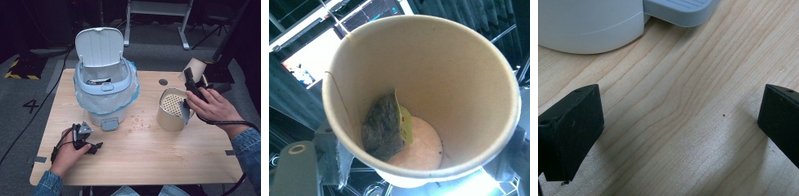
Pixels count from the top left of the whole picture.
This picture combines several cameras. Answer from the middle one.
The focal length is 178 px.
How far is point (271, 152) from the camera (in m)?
1.093
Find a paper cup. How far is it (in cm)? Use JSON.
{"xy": [419, 98], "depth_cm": 13.5}
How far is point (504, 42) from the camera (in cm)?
232.9
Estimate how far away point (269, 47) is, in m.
1.344
